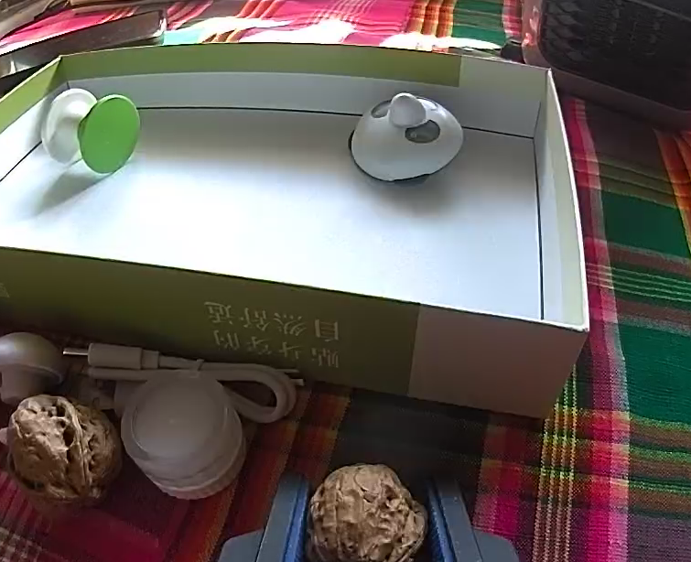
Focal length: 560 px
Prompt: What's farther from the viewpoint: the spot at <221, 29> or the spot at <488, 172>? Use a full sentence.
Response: When the spot at <221, 29> and the spot at <488, 172> are compared by camera distance, the farther is the spot at <221, 29>.

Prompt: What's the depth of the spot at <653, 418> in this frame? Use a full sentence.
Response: In this image, the depth of the spot at <653, 418> is roughly 5.3 inches.

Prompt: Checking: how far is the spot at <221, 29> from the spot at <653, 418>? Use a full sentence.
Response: Measured in 3D, the distance from the spot at <221, 29> to the spot at <653, 418> is 13.4 inches.

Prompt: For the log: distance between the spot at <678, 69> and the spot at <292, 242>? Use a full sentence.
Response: Taking depth into account, the spot at <678, 69> and the spot at <292, 242> are 8.0 inches apart.

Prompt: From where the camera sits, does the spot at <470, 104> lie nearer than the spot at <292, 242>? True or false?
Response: False

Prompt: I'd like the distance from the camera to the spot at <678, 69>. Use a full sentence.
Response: Measured from the camera, the spot at <678, 69> is 8.8 inches away.

